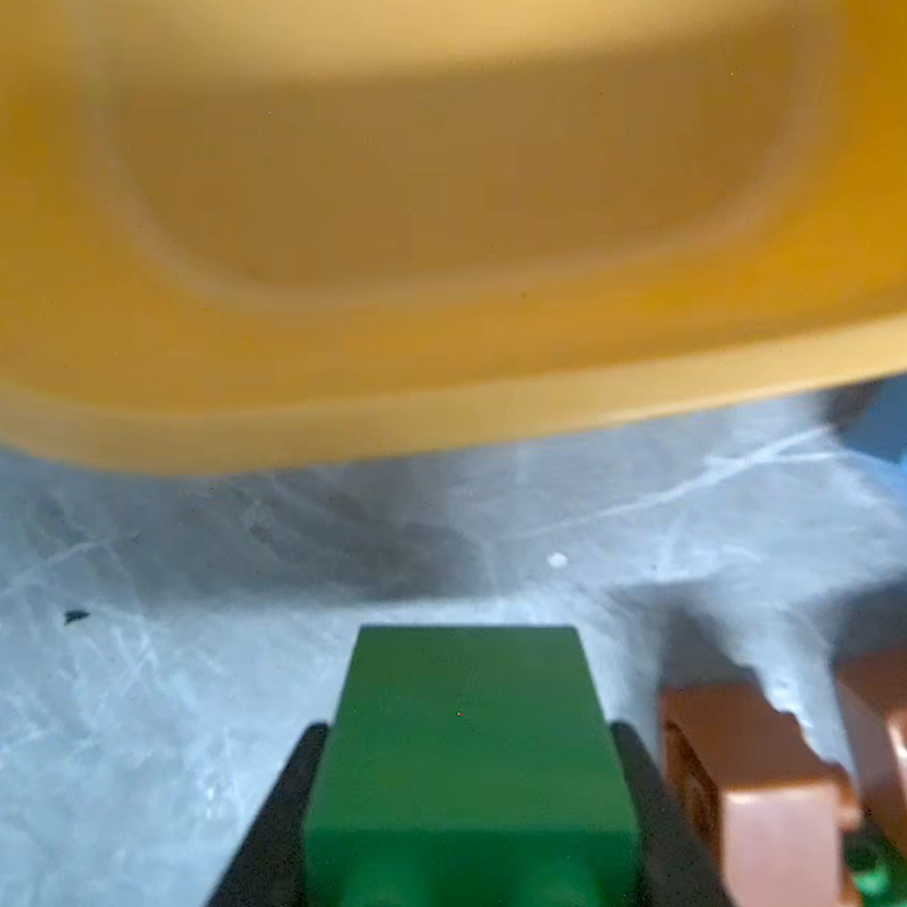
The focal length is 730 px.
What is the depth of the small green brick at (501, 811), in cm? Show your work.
Physical size ≈ 3.0 cm
Endpoints: (308, 811), (633, 811)
Size in the image = 633 - 308 = 325 px
Distance = focal length · physical size / size in the image = 730 · 3.0 / 325 = 6.7 cm
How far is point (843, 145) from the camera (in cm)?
12.7
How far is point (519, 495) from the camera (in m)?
0.140
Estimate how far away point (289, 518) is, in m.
0.138
